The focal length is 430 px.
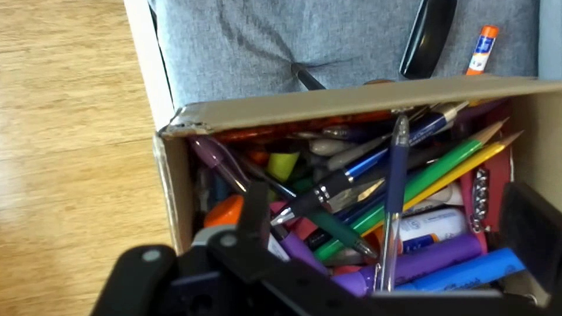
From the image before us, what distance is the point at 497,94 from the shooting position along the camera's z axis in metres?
0.215

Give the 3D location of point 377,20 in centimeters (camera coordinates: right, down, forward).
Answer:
(17.8, -25.3, 77.7)

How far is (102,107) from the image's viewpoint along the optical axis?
122.1cm

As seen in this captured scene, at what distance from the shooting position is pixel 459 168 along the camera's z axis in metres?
0.262

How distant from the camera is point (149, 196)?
1296mm

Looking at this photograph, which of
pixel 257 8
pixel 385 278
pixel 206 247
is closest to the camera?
pixel 206 247

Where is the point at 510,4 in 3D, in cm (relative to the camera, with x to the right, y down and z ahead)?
(43.0, -28.9, 78.0)

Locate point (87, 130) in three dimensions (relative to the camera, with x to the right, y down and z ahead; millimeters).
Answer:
(-537, -78, 1229)

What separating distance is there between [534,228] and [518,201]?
1.3 centimetres

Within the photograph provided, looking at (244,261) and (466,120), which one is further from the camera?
(466,120)

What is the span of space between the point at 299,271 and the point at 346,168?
15.9 cm

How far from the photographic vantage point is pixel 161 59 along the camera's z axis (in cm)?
86.0

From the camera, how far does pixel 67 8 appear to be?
1.156 metres

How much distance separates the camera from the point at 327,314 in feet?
0.268

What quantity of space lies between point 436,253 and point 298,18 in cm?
60.1

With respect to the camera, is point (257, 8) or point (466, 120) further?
point (257, 8)

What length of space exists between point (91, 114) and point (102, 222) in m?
0.315

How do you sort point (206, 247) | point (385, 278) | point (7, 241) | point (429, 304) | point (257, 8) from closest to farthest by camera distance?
point (429, 304) → point (206, 247) → point (385, 278) → point (257, 8) → point (7, 241)

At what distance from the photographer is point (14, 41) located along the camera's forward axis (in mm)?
1159

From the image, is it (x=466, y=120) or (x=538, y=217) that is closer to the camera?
(x=538, y=217)

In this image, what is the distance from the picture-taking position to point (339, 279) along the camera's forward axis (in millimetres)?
252

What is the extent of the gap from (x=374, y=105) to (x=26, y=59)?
1.222 meters

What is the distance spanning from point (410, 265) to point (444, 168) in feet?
0.214
